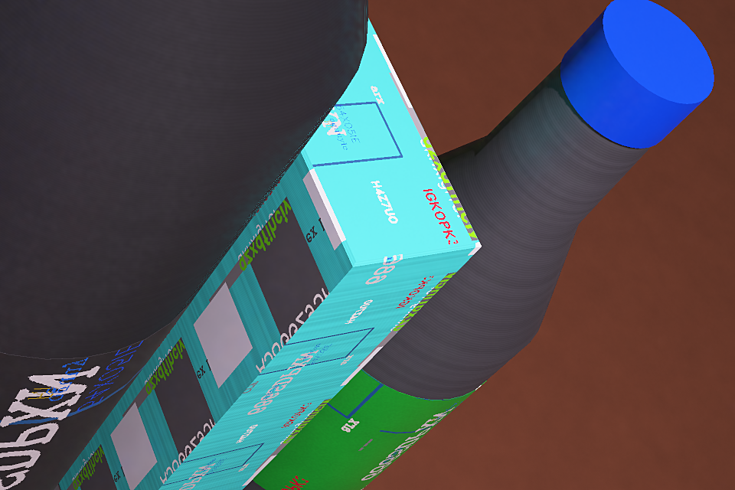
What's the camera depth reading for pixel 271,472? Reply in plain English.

Pixel 271,472 sits about 420 mm away.

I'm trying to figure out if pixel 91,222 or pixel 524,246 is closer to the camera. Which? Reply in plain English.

Closer: pixel 91,222

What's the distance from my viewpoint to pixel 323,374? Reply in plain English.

I'd estimate 352 mm.

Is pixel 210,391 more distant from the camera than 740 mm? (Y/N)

N

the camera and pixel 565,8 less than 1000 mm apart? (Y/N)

N

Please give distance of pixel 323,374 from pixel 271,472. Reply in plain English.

Straight line: 80 mm.

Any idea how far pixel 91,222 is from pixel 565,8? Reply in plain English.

approx 2109 mm

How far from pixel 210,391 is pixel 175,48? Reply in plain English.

Roughly 150 mm.

